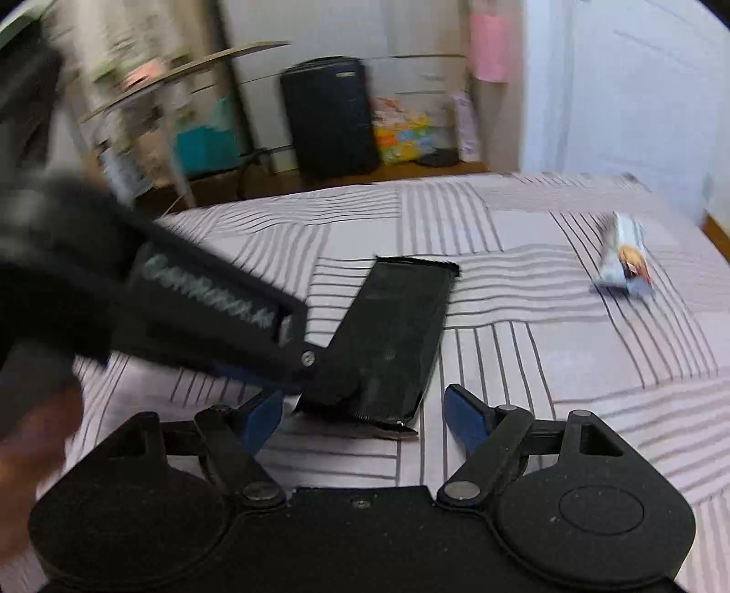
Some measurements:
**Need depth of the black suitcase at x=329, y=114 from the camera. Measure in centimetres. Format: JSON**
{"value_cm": 120.6}

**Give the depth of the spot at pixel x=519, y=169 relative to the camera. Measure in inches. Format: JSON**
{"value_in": 40.4}

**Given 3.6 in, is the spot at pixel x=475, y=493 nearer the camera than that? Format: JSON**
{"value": true}

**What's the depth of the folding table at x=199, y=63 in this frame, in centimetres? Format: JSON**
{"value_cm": 56.8}

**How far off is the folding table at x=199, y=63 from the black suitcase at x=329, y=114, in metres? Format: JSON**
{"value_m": 0.722}

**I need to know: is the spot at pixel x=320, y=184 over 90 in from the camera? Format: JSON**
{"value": false}

